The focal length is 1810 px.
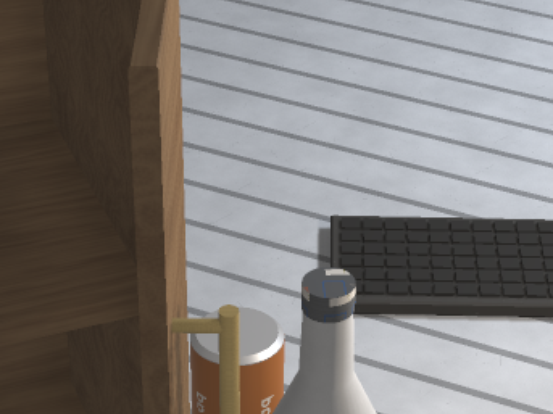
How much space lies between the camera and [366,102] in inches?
70.07

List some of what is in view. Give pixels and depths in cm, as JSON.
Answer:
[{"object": "keyboard", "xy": [547, 268], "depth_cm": 151.1}]

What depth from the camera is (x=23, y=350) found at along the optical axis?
1351mm

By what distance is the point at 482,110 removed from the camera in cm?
176.8

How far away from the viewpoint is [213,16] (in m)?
1.932
